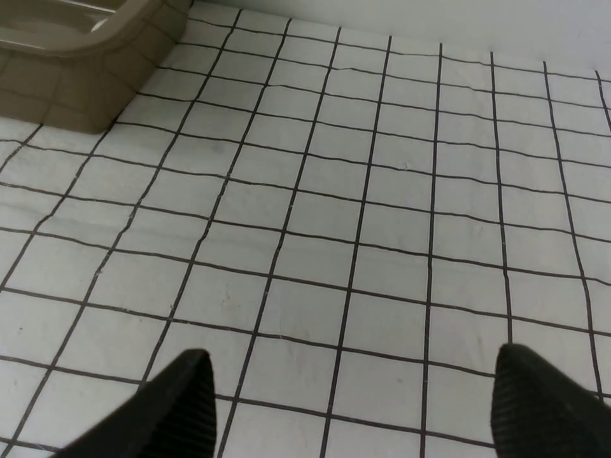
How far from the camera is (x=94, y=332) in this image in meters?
0.319

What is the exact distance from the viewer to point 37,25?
1.721 feet

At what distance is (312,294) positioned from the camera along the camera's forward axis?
343mm

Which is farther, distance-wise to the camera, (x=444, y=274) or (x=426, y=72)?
(x=426, y=72)

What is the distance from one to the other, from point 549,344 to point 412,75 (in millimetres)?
277

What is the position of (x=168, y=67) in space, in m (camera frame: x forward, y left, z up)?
(0.494, 0.114, 0.135)

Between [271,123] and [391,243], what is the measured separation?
0.480 feet

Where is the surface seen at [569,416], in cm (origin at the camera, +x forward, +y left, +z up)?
(8.4, -3.9, -2.8)

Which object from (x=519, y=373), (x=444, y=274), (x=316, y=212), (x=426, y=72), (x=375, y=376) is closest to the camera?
(x=519, y=373)

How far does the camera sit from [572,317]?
341 mm

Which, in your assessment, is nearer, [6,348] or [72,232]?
[6,348]

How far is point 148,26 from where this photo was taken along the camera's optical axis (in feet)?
1.430

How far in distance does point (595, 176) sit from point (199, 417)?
413 millimetres

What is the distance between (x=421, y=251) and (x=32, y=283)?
9.19 inches

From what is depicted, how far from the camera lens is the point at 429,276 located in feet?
1.172

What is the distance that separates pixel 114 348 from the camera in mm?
313

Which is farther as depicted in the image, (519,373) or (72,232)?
(72,232)

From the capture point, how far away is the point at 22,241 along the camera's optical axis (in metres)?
0.359

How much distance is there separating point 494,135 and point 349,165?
0.127 m

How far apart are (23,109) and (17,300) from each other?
158 mm

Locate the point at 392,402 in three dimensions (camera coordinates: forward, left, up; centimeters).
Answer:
(29.8, -4.5, -9.1)

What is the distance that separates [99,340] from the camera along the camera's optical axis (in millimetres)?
316

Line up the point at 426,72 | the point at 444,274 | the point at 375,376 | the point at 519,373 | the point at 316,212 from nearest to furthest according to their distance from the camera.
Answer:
the point at 519,373 → the point at 375,376 → the point at 444,274 → the point at 316,212 → the point at 426,72
